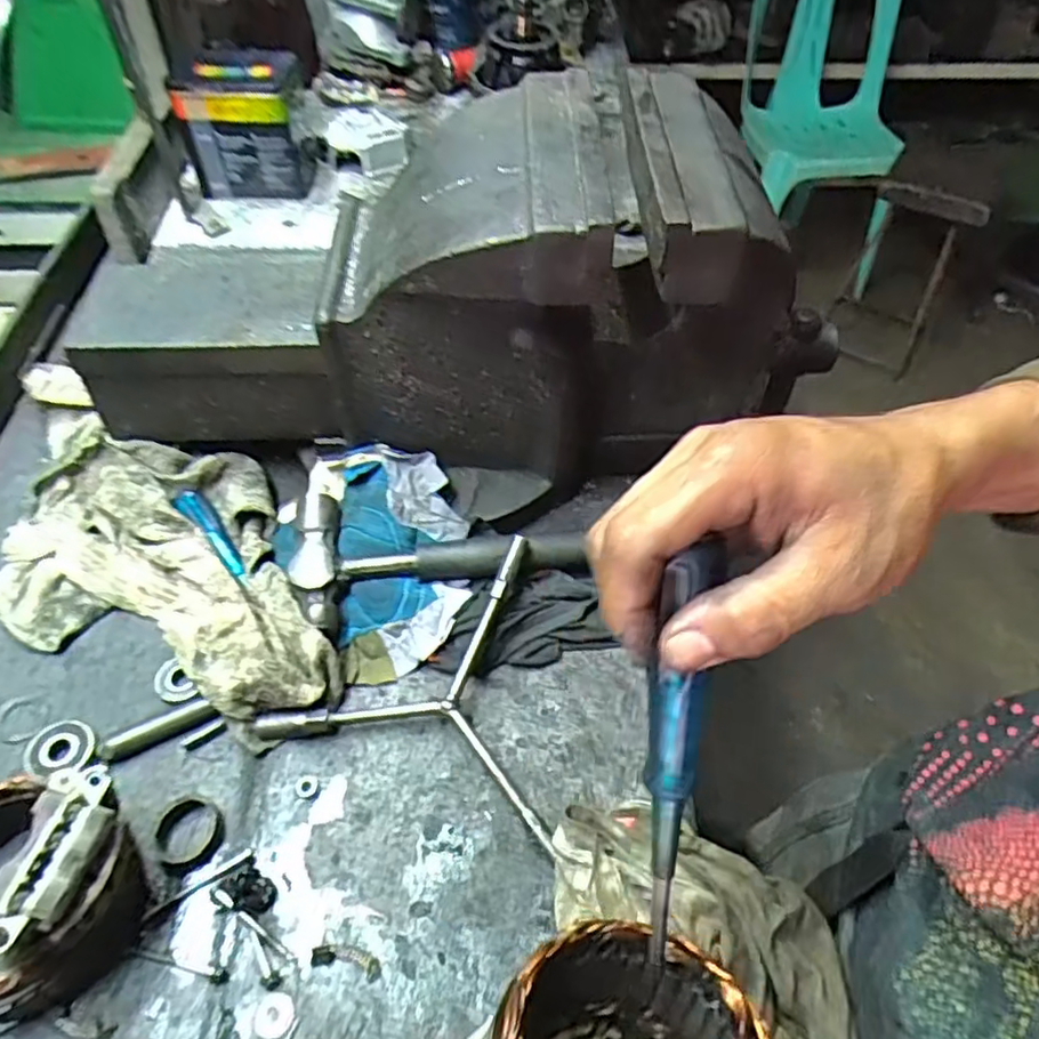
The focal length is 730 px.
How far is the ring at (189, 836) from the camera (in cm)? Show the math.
Opposite edges: (188, 796), (187, 872)
Actual span ≈ 4.6 cm
Span in pixels = √((188 − 187)² + (872 − 796)²) = 76 px
Depth = focal length × actual span ÷ span in pixels = 730 × 4.6 ÷ 76 = 44.2 cm
